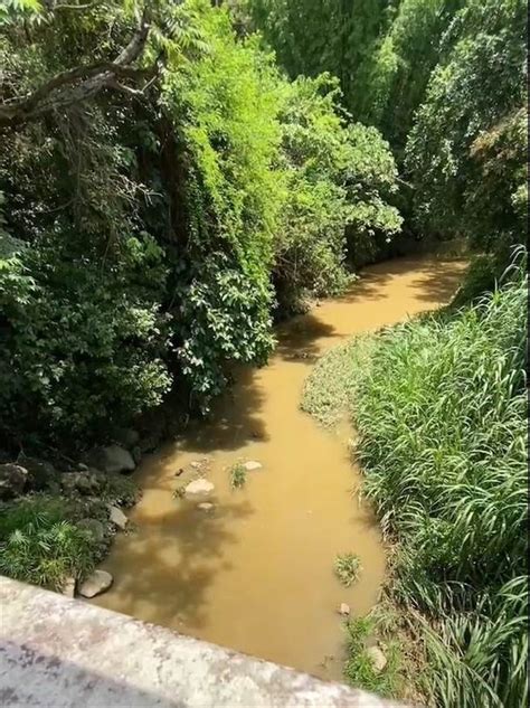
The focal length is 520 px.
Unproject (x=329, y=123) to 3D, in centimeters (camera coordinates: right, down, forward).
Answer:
(84, -300, 674)

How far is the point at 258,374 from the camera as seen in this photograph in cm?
624

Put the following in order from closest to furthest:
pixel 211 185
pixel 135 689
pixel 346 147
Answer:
pixel 135 689 < pixel 211 185 < pixel 346 147

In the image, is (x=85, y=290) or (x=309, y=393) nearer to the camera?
(x=85, y=290)

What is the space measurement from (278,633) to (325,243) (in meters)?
5.05

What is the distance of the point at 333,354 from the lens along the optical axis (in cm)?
650

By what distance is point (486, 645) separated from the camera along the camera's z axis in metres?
2.38

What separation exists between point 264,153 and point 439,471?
3.21m

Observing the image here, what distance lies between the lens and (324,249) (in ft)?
22.6

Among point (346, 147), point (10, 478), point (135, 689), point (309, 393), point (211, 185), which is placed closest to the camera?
point (135, 689)

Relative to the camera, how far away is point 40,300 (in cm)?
367

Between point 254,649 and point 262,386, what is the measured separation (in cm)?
333

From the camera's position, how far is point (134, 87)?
399 centimetres

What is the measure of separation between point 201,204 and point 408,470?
269 centimetres

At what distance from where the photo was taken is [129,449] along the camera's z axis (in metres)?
4.55

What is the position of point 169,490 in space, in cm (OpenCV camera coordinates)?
(-78, 111, 423)

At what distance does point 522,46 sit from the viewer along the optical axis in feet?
16.0

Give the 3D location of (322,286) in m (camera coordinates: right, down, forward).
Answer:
(0.83, -0.97, 7.50)

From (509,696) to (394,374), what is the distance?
2.85 m

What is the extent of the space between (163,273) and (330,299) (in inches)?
188

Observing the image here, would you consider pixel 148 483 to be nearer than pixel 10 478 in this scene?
No

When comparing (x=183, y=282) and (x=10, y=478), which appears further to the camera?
(x=183, y=282)

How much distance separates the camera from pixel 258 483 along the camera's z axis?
14.1 ft
